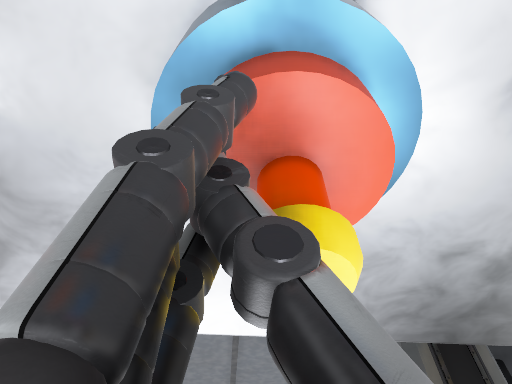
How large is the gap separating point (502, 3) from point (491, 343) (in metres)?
0.42

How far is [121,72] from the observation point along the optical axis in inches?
9.24

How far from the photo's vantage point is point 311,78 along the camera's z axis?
0.501 feet

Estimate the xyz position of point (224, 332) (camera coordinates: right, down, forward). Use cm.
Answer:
(-3.9, 17.5, 43.4)

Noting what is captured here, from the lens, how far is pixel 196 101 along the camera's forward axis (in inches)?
3.86

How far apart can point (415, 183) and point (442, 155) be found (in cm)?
3.1

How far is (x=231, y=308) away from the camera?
403 mm

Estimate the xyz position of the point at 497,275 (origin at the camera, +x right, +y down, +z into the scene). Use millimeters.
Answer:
(253, 88, 366)

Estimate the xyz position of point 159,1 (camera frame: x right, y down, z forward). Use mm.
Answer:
(-58, -114, 208)

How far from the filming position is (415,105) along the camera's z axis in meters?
0.20

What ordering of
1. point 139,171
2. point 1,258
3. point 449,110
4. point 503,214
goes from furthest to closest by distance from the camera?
point 1,258, point 503,214, point 449,110, point 139,171

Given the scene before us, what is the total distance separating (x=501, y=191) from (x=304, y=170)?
232 mm

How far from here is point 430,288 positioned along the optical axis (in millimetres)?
380

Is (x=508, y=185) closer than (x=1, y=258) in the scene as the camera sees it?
Yes

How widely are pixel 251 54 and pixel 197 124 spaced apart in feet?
0.34

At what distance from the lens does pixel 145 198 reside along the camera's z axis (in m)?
0.06

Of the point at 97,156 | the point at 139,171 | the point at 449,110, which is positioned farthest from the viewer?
the point at 97,156

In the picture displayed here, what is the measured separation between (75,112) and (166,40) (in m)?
0.09

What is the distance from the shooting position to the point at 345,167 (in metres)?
0.17

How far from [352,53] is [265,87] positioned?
0.06 metres

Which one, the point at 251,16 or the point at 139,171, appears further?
the point at 251,16

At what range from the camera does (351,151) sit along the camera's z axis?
0.17m

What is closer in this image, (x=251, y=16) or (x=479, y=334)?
(x=251, y=16)
